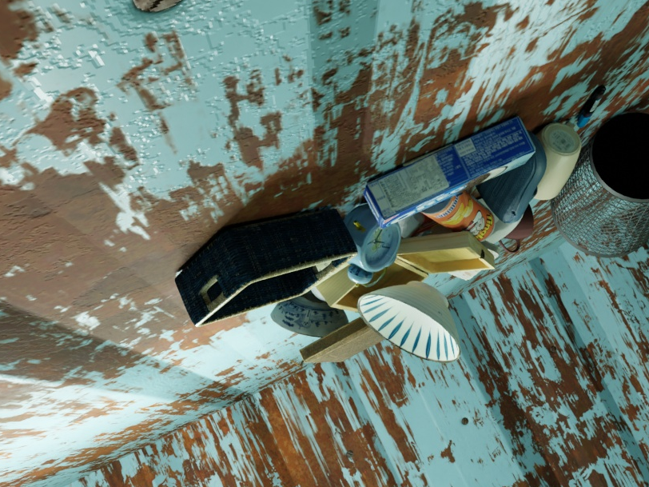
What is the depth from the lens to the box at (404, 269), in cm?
122.1
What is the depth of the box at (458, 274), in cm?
141.9
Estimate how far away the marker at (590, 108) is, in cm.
108.5
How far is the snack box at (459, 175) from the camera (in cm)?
96.1
